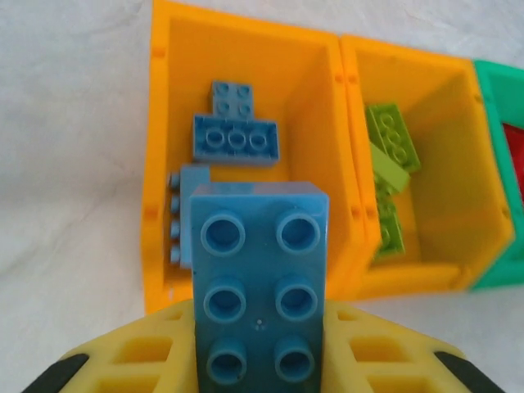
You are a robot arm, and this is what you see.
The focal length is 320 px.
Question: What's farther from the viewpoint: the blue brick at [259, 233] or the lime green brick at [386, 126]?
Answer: The lime green brick.

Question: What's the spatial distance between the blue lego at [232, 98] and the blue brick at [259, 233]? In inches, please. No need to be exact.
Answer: Just about 7in.

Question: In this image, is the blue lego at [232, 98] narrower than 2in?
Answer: yes

